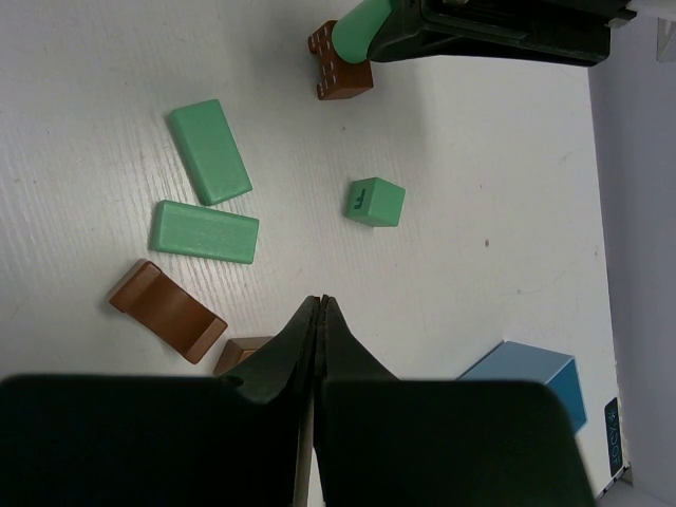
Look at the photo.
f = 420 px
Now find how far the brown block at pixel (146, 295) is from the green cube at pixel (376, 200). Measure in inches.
The vector from the green cube at pixel (376, 200) to the brown block at pixel (146, 295) has a length of 6.4 in.
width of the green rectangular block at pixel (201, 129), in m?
To grasp the green rectangular block at pixel (201, 129), the gripper must open about 0.032 m.
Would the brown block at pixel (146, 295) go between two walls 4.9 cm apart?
yep
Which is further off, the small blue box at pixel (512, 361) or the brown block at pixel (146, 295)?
Of the small blue box at pixel (512, 361) and the brown block at pixel (146, 295), the more distant from the viewpoint is the small blue box.
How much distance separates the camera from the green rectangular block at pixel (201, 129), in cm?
The distance from the camera to the green rectangular block at pixel (201, 129) is 24.6 cm.
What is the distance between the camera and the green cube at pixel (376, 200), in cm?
Measured from the camera, the green cube at pixel (376, 200) is 29.7 cm away.
